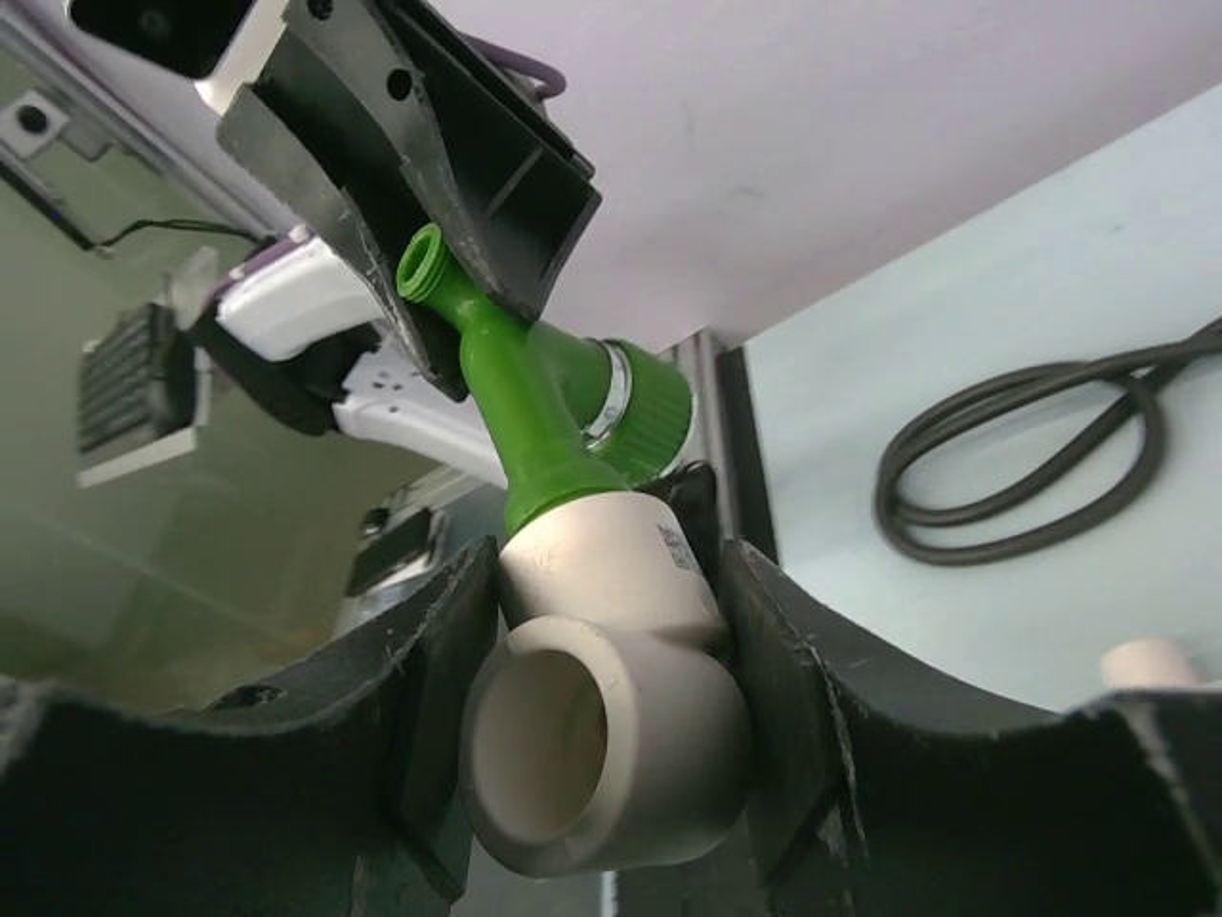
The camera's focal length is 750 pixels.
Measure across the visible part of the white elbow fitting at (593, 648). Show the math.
Actual size ≈ 5.8 cm
Edges: (578, 500), (617, 869)
Size in pixels = √((617 − 578)² + (869 − 500)²) = 371 px
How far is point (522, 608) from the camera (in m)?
0.12
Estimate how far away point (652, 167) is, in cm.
71.6
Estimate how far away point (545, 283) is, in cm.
19.5
